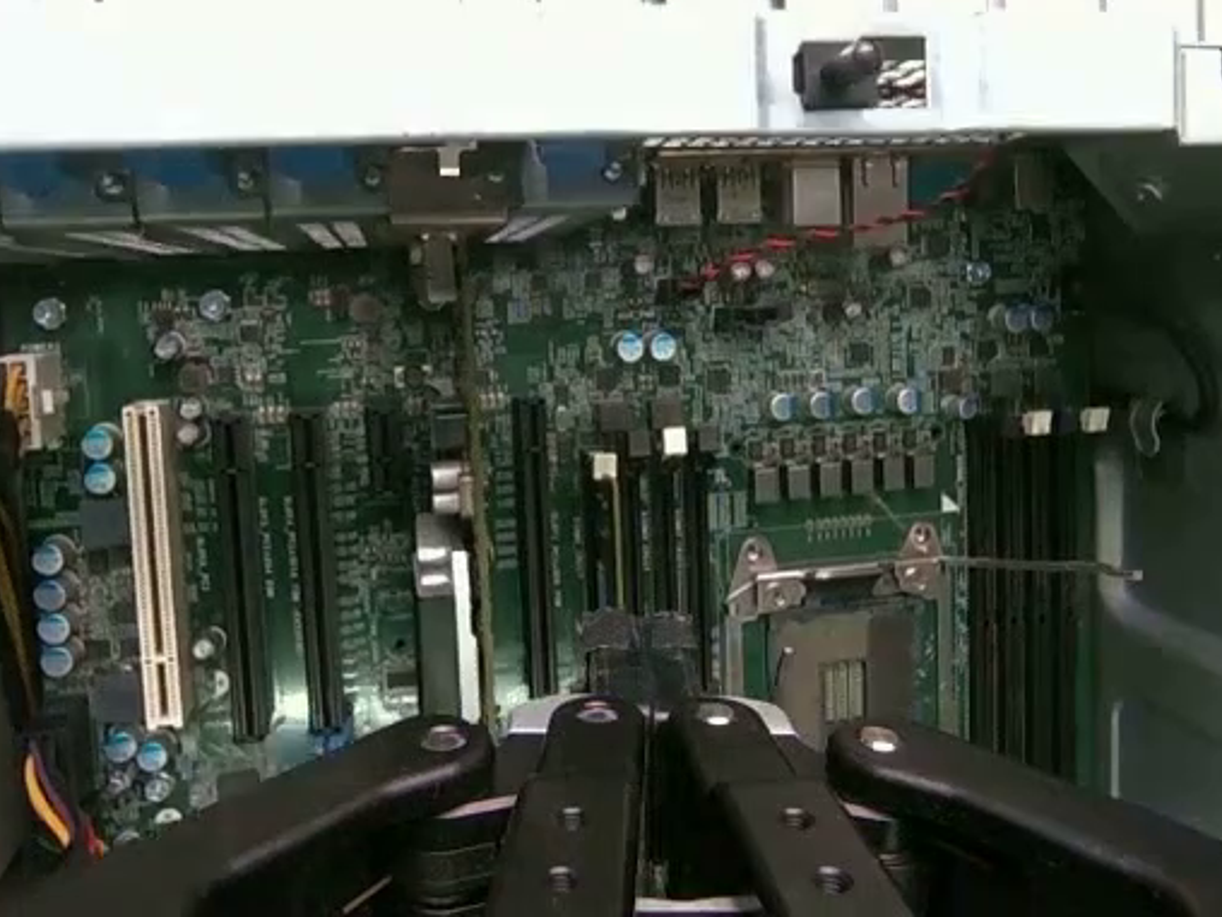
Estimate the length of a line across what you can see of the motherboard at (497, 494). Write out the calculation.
Physical size ≈ 30.4 cm
Endpoints: (35, 555), (1087, 418)
Size in pixels = √((1087 - 35)² + (555 - 418)²) = 1061 px
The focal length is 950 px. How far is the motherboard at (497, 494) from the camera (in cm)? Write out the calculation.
Distance from the camera = focal length × physical size / size in pixels = 950 × 30.4 / 1061 = 27.2 cm
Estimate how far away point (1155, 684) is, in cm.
29.4
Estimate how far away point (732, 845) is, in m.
0.082
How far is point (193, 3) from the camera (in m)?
0.113
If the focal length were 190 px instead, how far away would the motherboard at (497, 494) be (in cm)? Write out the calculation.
Distance from the camera = focal length × physical size / size in pixels = 190 × 30.4 / 1061 = 5.4 cm
